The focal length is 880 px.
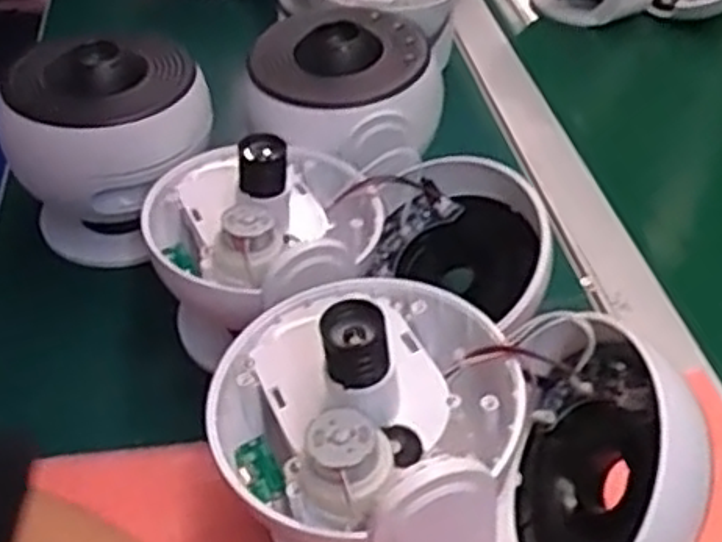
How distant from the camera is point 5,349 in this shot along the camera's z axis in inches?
20.22

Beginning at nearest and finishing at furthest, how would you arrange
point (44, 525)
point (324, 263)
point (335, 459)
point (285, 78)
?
point (44, 525)
point (335, 459)
point (324, 263)
point (285, 78)

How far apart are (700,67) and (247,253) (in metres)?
0.950

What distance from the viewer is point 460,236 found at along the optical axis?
490 mm

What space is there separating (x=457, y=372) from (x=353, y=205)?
0.437 feet

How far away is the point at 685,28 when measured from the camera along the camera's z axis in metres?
1.126

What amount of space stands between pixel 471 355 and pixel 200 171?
19.7 centimetres

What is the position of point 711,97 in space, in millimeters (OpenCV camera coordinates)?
(467, -232, 1190)

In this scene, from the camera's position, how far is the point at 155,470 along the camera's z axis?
15.82 inches

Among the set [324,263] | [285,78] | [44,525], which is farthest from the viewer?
[285,78]

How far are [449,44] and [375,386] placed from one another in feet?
1.337

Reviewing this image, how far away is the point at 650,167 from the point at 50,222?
0.973m

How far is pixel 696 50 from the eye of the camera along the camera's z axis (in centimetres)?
114.6

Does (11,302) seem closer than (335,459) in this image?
No

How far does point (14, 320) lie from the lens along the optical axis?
0.514m

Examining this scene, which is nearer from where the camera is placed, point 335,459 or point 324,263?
point 335,459

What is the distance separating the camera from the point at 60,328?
1.716ft

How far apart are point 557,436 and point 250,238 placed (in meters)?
0.158

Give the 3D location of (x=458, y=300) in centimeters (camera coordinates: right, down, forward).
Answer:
(4.0, 1.2, 36.4)

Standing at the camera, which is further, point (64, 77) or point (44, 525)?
point (64, 77)

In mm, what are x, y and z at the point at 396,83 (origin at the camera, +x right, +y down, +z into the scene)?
(19, -102, 477)

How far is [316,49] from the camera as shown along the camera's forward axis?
19.34 inches

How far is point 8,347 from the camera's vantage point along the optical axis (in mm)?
515
